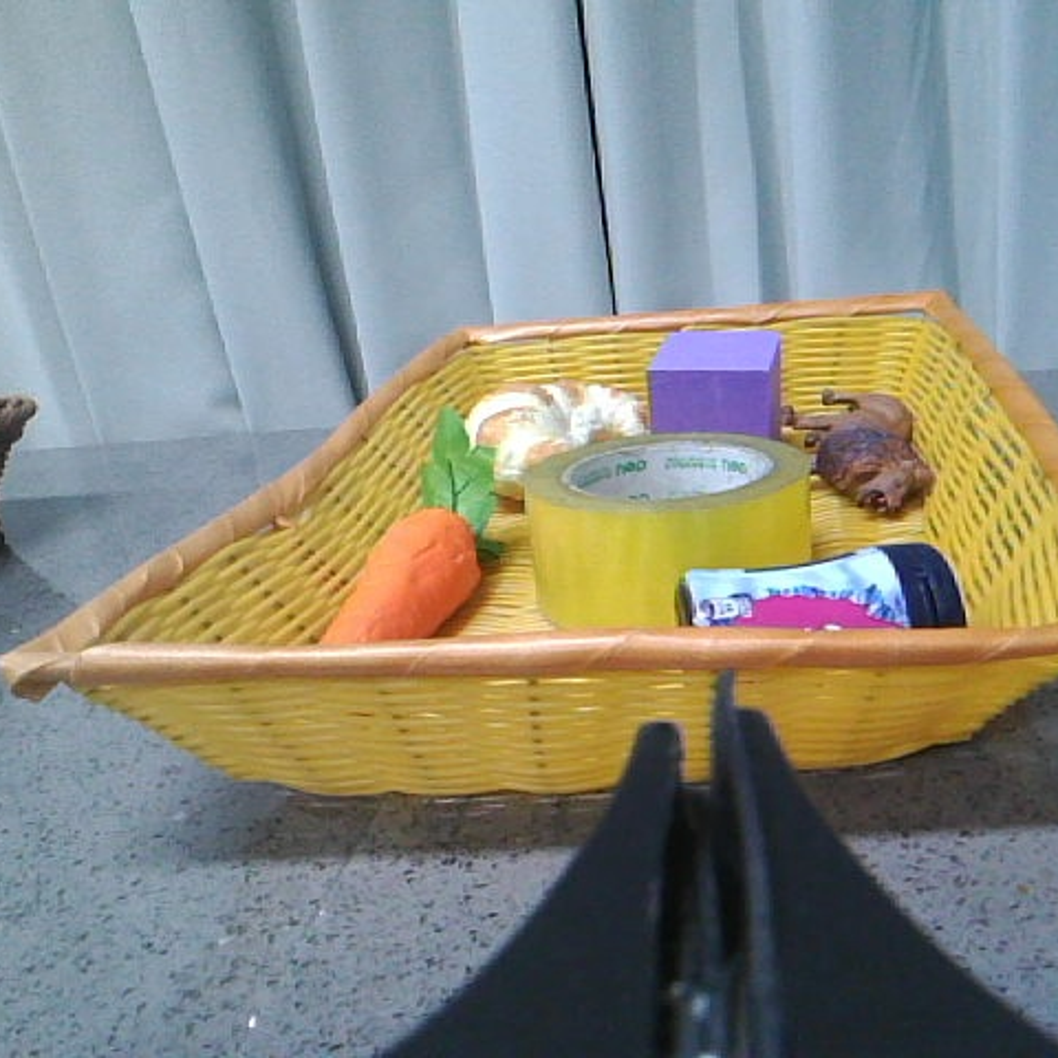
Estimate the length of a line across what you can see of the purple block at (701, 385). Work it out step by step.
Real size ~ 6.3 cm
Opposite edges: (649, 385), (781, 385)
Size in pixels = 781 - 649 = 132 px
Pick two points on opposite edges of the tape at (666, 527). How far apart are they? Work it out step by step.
Real size ~ 10.4 cm
Opposite edges: (530, 533), (812, 527)
Size in pixels = sqrt((812 - 530)**2 + (533 - 527)**2) = 282 px
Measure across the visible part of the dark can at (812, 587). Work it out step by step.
Real size ~ 7.9 cm
Opposite edges: (682, 591), (959, 584)
Size in pixels = sqrt((959 - 682)**2 + (591 - 584)**2) = 277 px
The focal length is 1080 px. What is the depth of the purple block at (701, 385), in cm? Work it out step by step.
Depth = focal length * real size / size in pixels = 1080 * 6.3 / 132 = 51.5 cm
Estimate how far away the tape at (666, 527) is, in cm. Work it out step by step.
Depth = focal length * real size / size in pixels = 1080 * 10.4 / 282 = 39.8 cm
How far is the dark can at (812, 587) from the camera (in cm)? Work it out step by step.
Depth = focal length * real size / size in pixels = 1080 * 7.9 / 277 = 30.8 cm
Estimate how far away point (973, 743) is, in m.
0.32
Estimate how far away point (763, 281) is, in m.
0.76
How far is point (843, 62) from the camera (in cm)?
69.9
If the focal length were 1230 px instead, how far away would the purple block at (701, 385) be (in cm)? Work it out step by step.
Depth = focal length * real size / size in pixels = 1230 * 6.3 / 132 = 58.7 cm
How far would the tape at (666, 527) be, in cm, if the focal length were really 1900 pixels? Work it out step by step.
Depth = focal length * real size / size in pixels = 1900 * 10.4 / 282 = 70.1 cm
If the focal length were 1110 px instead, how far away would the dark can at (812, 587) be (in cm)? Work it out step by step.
Depth = focal length * real size / size in pixels = 1110 * 7.9 / 277 = 31.7 cm
